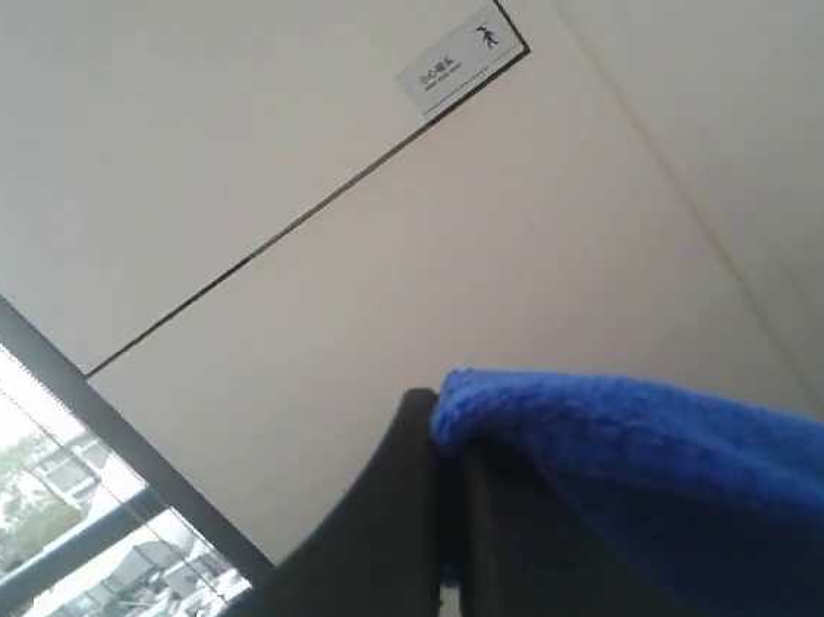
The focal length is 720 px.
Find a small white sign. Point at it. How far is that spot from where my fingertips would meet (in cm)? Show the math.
Where the fingertips would meet: pixel (447, 441), depth ≈ 12.0 cm
Small white sign: pixel (484, 46), depth ≈ 87.7 cm
Forward = object depth - fingertip depth = 87.7 - 12.0 = 75.7 cm
Right of the fingertips ≈ 5.6 cm
Down from the fingertips ≈ -27.8 cm
Distance = √(forward² + right² + down²) = √(75.7² + 5.6² + (-27.8)²) = 80.8 cm
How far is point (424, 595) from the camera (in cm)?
6.5
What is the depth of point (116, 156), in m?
0.896
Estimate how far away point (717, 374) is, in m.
1.046
